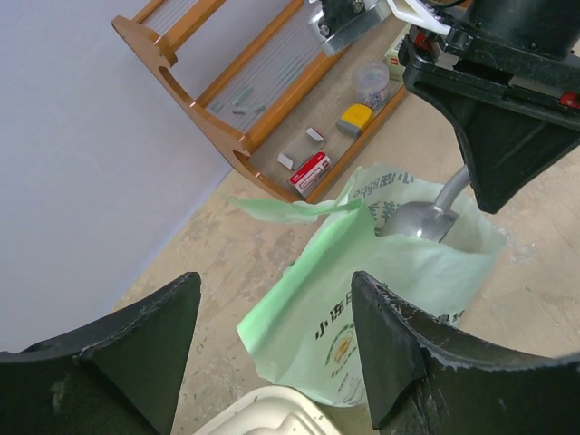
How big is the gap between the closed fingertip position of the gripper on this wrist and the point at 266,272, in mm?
399

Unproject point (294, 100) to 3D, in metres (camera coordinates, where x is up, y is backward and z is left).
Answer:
(0.158, -0.461, 0.001)

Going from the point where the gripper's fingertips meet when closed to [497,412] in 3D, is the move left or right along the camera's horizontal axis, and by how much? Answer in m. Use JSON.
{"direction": "right", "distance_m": 0.038}

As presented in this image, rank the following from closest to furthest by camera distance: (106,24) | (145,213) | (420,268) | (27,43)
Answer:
1. (420,268)
2. (27,43)
3. (106,24)
4. (145,213)

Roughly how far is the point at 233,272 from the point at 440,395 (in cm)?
51.8

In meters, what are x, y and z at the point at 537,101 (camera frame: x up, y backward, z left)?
(0.062, -0.183, -0.128)

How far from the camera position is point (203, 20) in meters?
0.370

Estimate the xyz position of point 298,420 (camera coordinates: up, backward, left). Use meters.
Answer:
(-0.202, -0.353, -0.004)

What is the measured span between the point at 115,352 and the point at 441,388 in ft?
0.219

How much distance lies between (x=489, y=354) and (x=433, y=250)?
0.598 ft

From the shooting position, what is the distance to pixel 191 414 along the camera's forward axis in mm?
491

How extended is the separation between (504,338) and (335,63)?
53.7 centimetres

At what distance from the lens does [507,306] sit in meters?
0.412

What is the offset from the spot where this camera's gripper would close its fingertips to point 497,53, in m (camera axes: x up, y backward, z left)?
(0.103, -0.015, -0.103)

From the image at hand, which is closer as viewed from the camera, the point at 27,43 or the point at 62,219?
the point at 27,43

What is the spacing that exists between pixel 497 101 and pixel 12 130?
49.5 cm

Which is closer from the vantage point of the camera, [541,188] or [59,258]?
[541,188]

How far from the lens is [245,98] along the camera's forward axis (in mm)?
490

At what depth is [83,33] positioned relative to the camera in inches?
16.16

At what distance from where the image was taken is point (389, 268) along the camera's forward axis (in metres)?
0.239

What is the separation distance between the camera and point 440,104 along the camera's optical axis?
18.9cm

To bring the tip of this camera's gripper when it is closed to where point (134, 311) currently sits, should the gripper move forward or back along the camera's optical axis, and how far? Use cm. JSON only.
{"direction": "back", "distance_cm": 5.0}

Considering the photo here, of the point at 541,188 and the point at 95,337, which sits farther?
the point at 541,188

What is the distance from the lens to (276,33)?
537 millimetres

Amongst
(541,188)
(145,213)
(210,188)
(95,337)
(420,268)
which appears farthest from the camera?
(210,188)

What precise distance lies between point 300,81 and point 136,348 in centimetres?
43.5

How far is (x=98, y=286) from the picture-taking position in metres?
0.594
